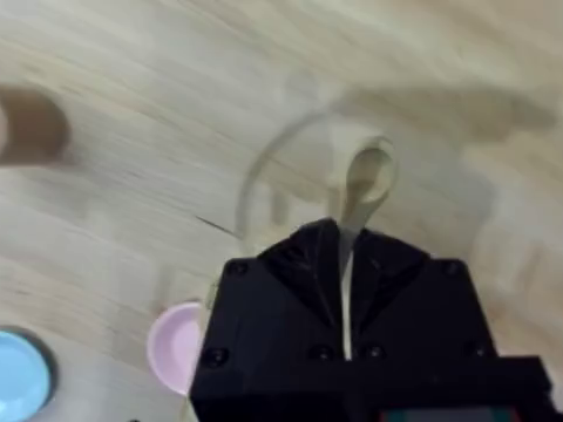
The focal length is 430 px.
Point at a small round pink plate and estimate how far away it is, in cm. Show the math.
Position in the image: (176, 329)
Opposite edges: (165, 385), (181, 304)
Apparent span = √((181 - 165)² + (385 - 304)²) = 83 px
True span ≈ 6.9 cm
Distance from the camera = focal length × true span / apparent span = 430 × 6.9 / 83 = 35.7 cm
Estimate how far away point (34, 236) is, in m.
0.34
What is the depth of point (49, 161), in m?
0.33
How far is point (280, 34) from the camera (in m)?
0.32
